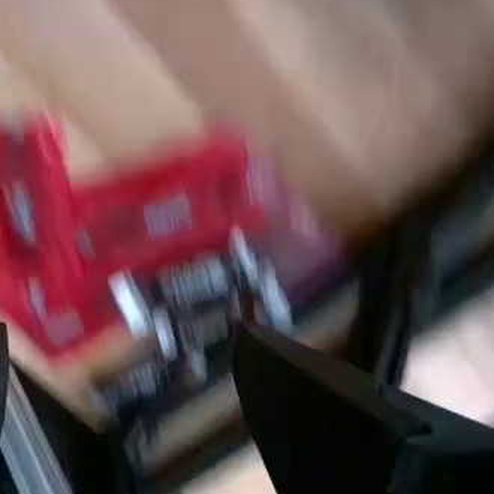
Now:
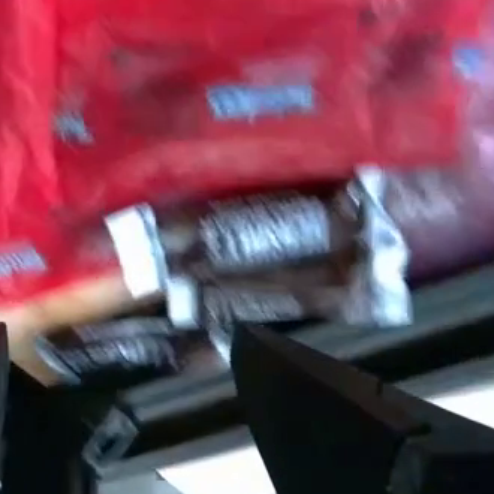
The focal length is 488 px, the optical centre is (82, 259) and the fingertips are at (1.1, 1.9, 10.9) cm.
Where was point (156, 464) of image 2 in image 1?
[180, 481]
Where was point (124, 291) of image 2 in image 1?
[131, 337]
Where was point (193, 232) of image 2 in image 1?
[155, 283]
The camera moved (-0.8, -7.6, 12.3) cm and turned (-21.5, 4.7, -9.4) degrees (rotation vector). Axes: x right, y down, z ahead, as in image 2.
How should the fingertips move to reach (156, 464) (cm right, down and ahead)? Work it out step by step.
Match in image 1: (180, 481)
Lens distortion: small
With the camera's turn undone = (180, 481) rotated by (21.5, -4.7, 9.4) degrees = (112, 292)
Disparity in y = 292 - 464 = -172 px
Pixels from centre = 292 - 259 = 33 px
Depth = (focal length · move down - pixels from centre · move ahead) / disparity = (488 · (-7.6) - 33 · 12.3) / (-172) = (-3708.8 - 405.9) / (-172) = -4114.7 / (-172) = 23.9 cm
Right of the camera = (x - centre x) · depth / focal length = (156 - 82) · 23.9 / 488 = 3.6 cm
Down from the camera = (y - centre y) · depth / focal length = (464 - 259) · 23.9 / 488 = 10.0 cm
From the fingertips = (right, down, depth) - fingertips = (3.6, 10.0, 23.9) - (1.1, 1.9, 10.9) = (2.5, 8.1, 13.0) cm
Between the fingers? no
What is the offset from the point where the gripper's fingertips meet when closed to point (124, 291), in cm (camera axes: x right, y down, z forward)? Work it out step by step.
Match in image 1: (131, 337)
Lens distortion: small
With the camera's turn undone = (131, 337) rotated by (21.5, -4.7, 9.4) degrees = (93, 156)
Disparity in y = 156 - 291 = -135 px
Pixels from centre = 156 - 259 = -103 px
Depth = (focal length · move down - pixels from centre · move ahead) / disparity = (488 · (-7.6) - (-103) · 12.3) / (-135) = (-3708.8 - (-1266.9)) / (-135) = -2441.9 / (-135) = 18.1 cm
Right of the camera = (x - centre x) · depth / focal length = (124 - 82) · 18.1 / 488 = 1.6 cm
Down from the camera = (y - centre y) · depth / focal length = (291 - 259) · 18.1 / 488 = 1.2 cm
From the fingertips = (right, down, depth) - fingertips = (1.6, 1.2, 18.1) - (1.1, 1.9, 10.9) = (0.5, -0.7, 7.2) cm
Between the fingers? no
